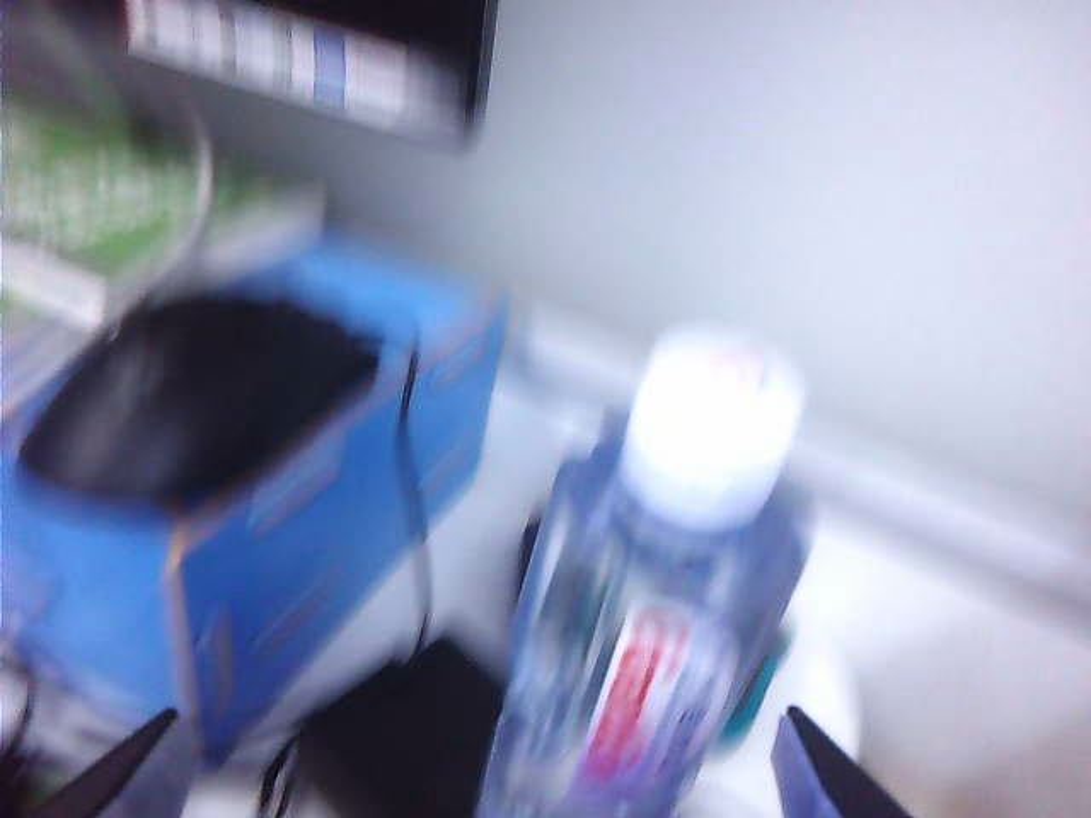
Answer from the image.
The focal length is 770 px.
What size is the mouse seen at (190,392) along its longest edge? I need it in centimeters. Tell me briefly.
close to 10.0 cm
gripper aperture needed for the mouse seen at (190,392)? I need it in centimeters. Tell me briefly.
7.1 cm
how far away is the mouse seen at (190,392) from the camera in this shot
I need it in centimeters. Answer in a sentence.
The camera is 24.4 cm from the mouse seen at (190,392).
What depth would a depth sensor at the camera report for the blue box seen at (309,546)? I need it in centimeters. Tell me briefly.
Looks like 28.9 cm.
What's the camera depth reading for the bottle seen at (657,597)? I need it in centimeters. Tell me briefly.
Close to 15.6 cm.
